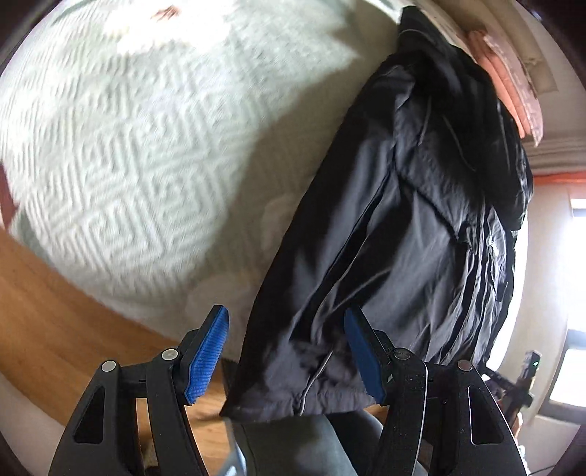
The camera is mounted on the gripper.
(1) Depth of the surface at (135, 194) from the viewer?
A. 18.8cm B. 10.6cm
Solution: B. 10.6cm
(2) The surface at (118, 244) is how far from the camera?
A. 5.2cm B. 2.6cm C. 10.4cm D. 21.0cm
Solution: C. 10.4cm
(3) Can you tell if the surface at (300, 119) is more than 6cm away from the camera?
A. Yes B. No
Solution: A. Yes
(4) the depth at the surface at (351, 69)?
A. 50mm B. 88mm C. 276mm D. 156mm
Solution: D. 156mm
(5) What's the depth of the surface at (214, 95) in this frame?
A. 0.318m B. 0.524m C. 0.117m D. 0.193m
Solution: C. 0.117m
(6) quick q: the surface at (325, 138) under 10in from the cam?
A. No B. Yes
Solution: B. Yes
